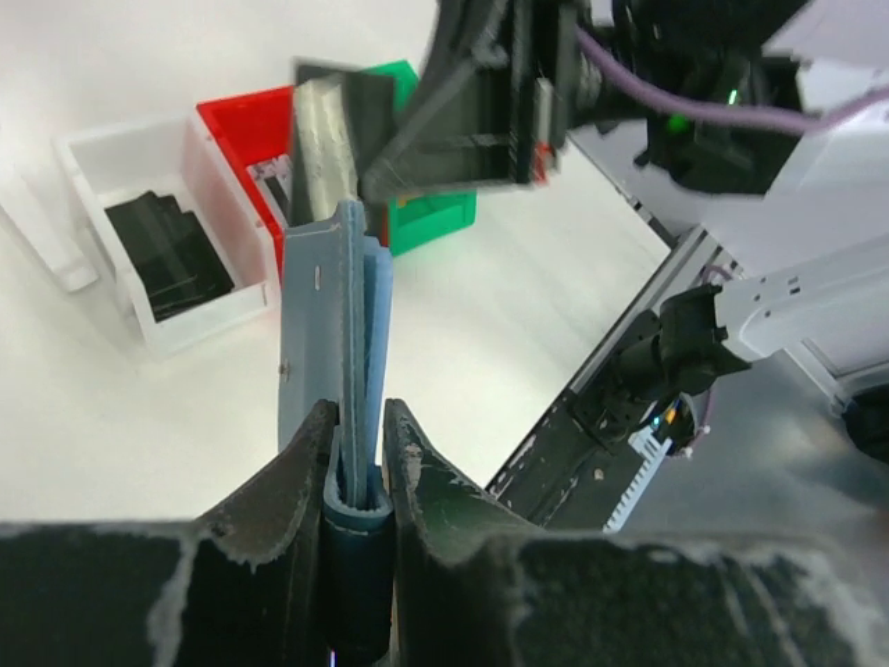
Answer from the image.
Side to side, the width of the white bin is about 12.0 centimeters.
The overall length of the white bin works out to 18.4 centimeters.
